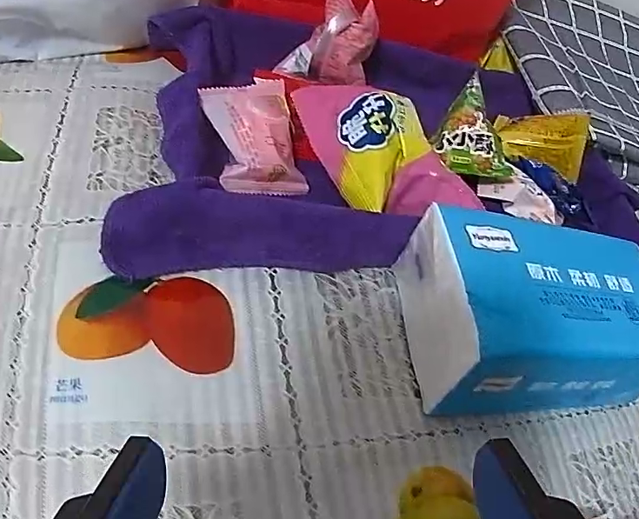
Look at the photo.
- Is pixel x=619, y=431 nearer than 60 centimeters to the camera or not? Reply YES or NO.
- YES.
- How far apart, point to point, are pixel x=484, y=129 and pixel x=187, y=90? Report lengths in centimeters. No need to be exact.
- Roughly 19 centimeters.
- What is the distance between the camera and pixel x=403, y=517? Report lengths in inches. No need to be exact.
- Roughly 8 inches.
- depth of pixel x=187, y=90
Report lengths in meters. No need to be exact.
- Roughly 0.29 meters.
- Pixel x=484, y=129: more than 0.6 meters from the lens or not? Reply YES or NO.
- NO.
